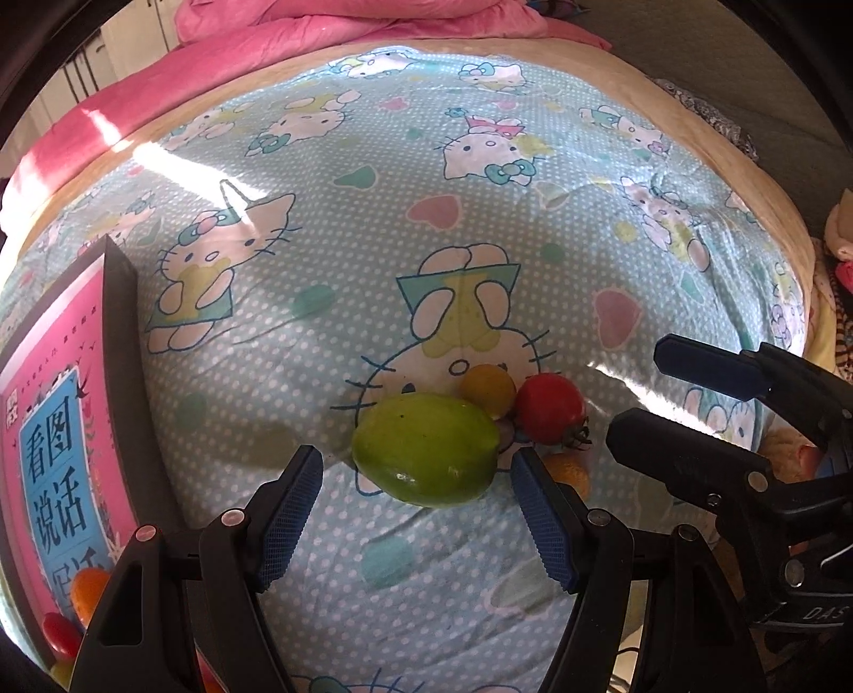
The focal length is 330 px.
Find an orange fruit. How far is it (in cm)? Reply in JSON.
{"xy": [576, 472], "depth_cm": 11.2}
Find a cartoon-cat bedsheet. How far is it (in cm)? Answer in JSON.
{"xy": [373, 240], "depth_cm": 16.9}
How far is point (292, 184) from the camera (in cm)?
18.9
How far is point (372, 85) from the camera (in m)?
0.262
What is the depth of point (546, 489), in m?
0.086
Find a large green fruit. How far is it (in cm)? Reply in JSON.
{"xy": [427, 451], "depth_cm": 10.3}
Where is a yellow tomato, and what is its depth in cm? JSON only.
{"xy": [488, 389], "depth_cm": 12.9}
